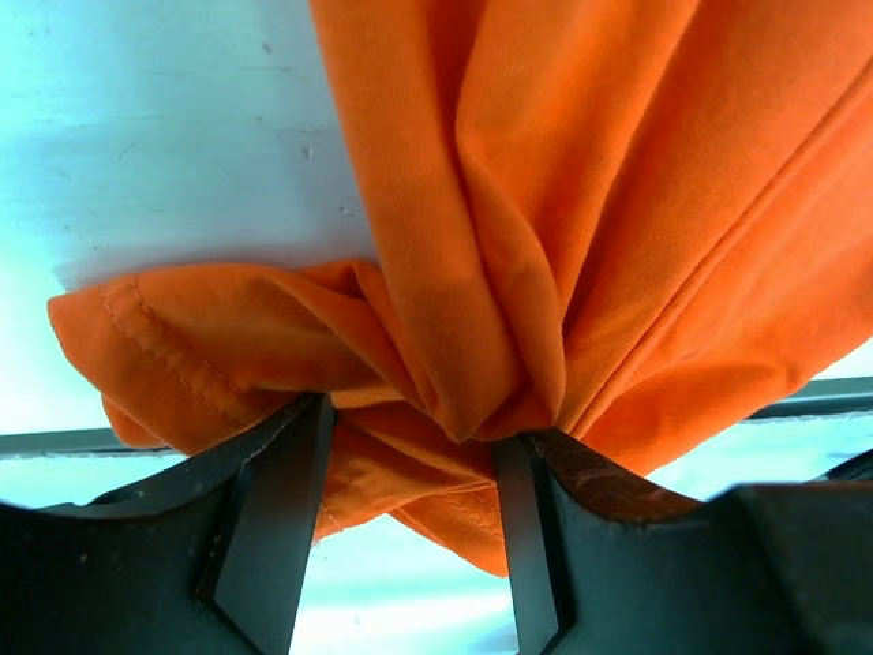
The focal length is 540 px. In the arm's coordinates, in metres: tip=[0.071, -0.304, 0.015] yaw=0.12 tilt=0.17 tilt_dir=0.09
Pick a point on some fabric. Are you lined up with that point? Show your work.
Fabric: pixel (617, 191)
Going straight down, the gripper lands at: (406, 392)
Error right in the picture ~ 0.042 m
Error up in the picture ~ 0.064 m
Picture right, in the arm's axes = (cos(yaw), sin(yaw)) = (cos(0.12), sin(0.12)) = (0.993, 0.120)
Picture up, in the arm's axes = (-sin(yaw), cos(yaw)) = (-0.120, 0.993)
Move = error right * picture right + error up * picture up = 0.042 * (0.993, 0.120) + 0.064 * (-0.120, 0.993) = (0.034, 0.069) m
Target = tip + move = (0.071, -0.304) + (0.034, 0.069) = (0.105, -0.235) m
Distance to move = sqrt(0.034**2 + 0.069**2) = 0.077 m
Lined up (within 0.02 m)? 0.077 >= 0.02, so no
